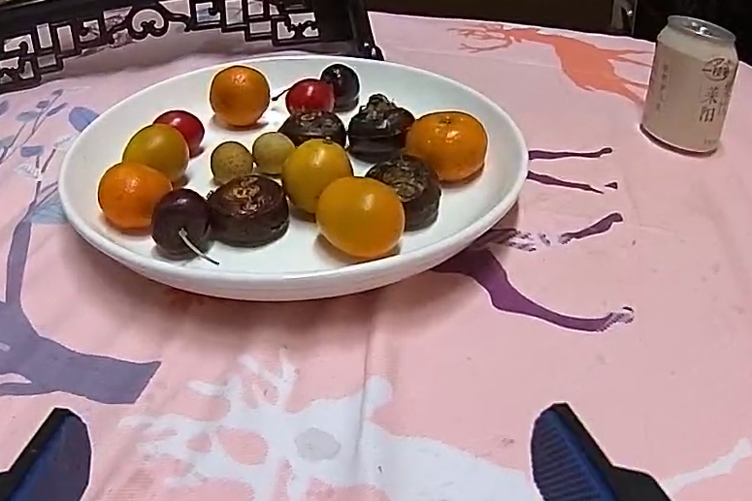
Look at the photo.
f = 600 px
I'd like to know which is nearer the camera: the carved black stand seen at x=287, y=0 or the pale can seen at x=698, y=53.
pale can
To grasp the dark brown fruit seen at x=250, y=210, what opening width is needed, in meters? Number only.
0.037
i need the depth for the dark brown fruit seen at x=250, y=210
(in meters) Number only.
0.278
